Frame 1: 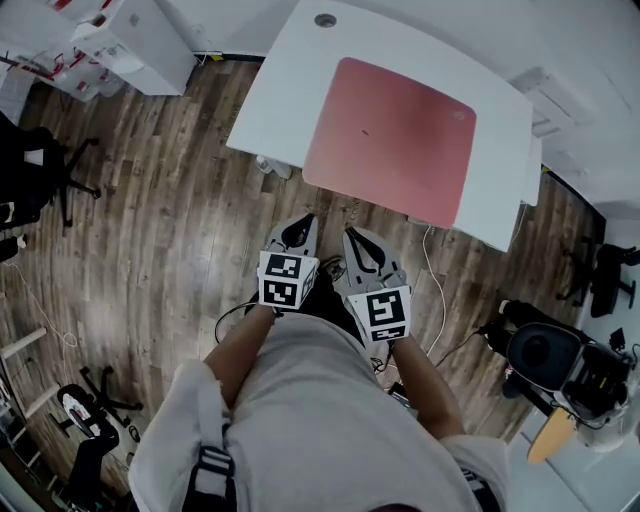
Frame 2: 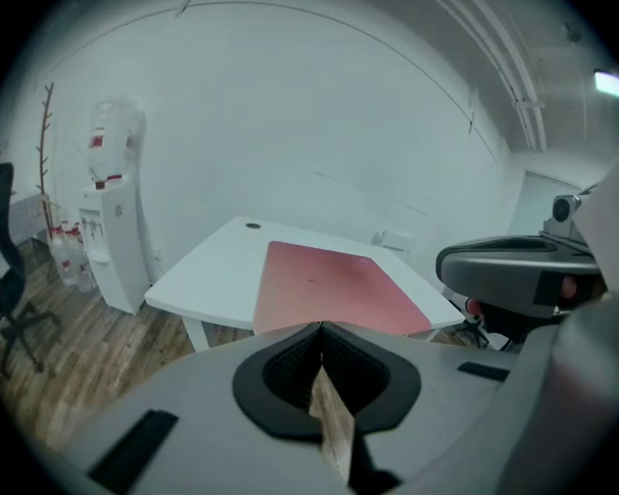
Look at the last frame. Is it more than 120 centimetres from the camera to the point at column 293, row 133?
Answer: nope
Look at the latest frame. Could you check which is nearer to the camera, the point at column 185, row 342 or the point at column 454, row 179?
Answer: the point at column 185, row 342
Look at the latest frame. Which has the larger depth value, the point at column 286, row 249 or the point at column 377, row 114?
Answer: the point at column 377, row 114
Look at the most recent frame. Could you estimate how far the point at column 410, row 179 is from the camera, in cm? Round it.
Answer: about 92 centimetres
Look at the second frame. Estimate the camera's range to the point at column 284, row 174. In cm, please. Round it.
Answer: about 79 centimetres
